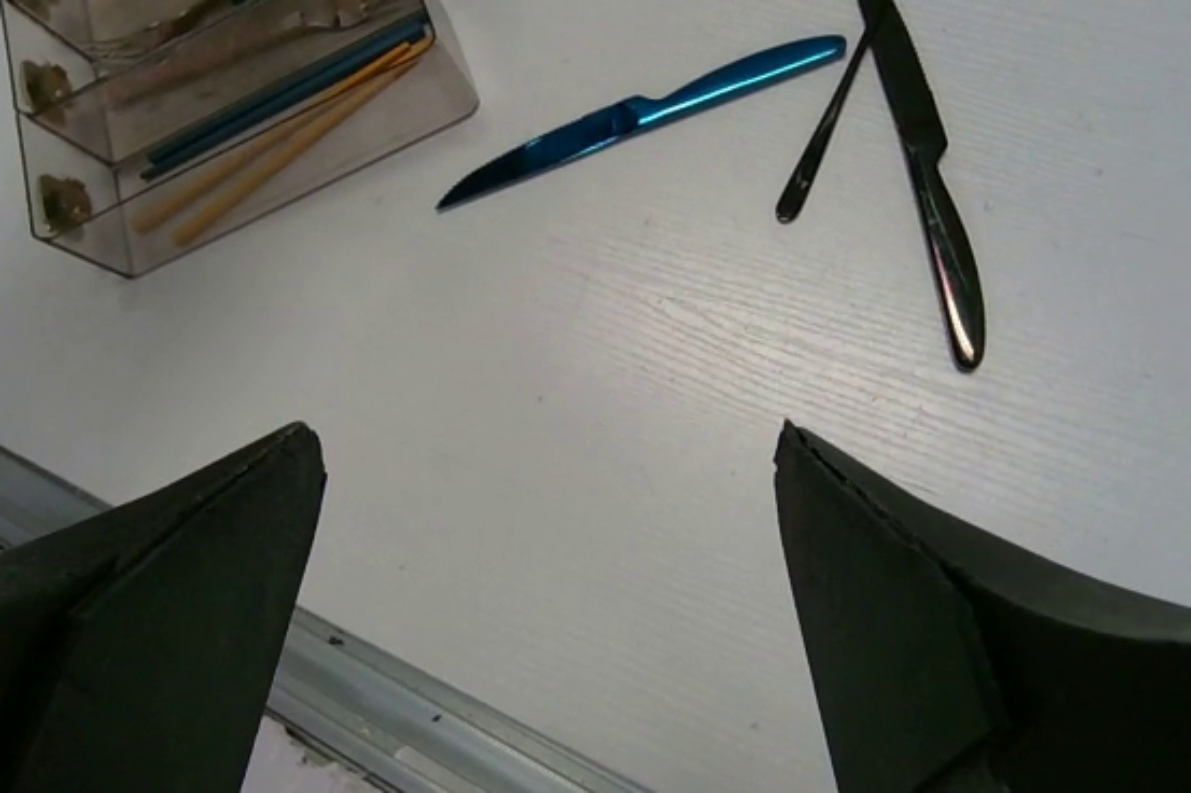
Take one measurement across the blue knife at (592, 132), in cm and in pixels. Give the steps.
Physical size ≈ 20.5 cm
Edges: (454, 186), (842, 36)
Apparent size = √((842 - 454)² + (186 - 36)²) = 416 px
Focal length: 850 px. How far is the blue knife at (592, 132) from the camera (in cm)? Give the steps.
Depth = focal length · physical size / apparent size = 850 · 20.5 / 416 = 41.9 cm
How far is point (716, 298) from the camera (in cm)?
38.9
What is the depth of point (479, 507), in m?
0.39
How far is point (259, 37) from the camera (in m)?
0.49
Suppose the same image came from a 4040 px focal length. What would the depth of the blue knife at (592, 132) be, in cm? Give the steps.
Depth = focal length · physical size / apparent size = 4040 · 20.5 / 416 = 199.1 cm
